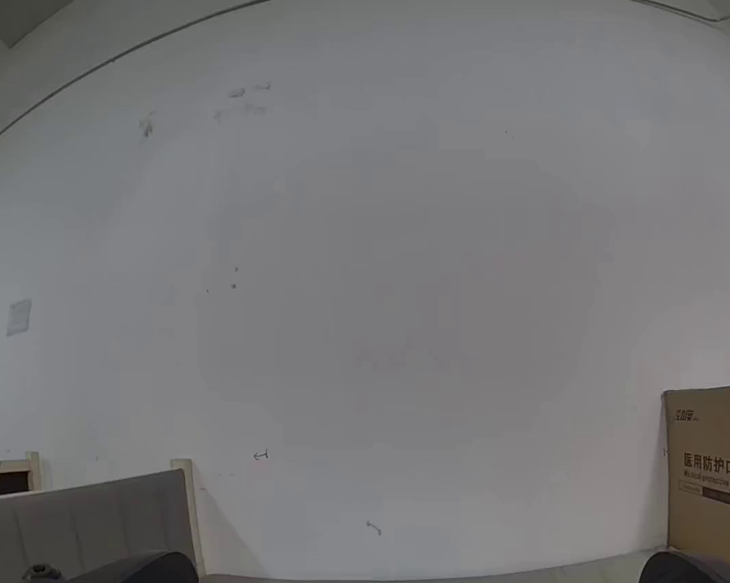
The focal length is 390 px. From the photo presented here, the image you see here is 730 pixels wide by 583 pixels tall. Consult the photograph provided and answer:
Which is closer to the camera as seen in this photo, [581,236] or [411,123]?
[581,236]

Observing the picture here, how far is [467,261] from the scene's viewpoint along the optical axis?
3.785ft

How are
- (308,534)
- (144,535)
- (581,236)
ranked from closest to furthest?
(144,535) < (308,534) < (581,236)

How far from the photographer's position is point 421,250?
46.76 inches

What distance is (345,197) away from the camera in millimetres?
1286

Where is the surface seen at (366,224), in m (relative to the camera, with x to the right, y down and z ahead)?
(0.001, -0.213, 1.242)

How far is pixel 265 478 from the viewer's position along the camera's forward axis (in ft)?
3.45

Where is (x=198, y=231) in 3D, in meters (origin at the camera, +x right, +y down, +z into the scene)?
(-0.597, -0.235, 1.345)

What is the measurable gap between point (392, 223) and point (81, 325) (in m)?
1.27

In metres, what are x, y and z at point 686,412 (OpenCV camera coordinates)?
(0.899, 0.299, 0.804)

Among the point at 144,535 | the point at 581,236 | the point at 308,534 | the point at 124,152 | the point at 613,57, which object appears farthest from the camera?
the point at 124,152

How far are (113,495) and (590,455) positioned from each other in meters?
1.29

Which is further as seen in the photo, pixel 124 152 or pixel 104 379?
pixel 124 152

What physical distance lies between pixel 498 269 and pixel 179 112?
1.52 metres

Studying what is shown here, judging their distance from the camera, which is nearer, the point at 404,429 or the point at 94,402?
the point at 404,429

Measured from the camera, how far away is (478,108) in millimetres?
1326

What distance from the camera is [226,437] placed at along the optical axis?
1.11 metres

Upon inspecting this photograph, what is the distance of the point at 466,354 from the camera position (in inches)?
42.13

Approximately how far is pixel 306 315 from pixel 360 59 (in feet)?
3.64

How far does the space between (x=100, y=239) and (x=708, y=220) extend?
2.38 m

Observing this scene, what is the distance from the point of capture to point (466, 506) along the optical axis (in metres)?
0.94

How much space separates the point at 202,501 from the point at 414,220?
1.12m

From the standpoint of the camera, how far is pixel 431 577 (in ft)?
2.89
